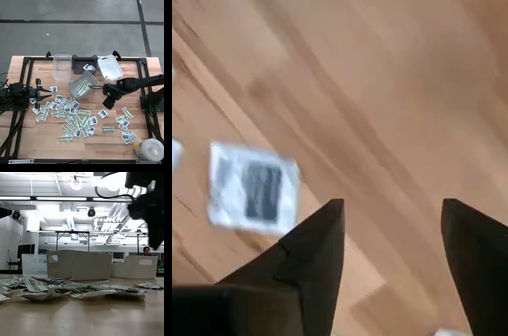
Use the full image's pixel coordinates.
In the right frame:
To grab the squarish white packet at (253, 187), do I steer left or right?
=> Left!
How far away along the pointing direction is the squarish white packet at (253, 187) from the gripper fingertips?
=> Around 9.0 cm forward.
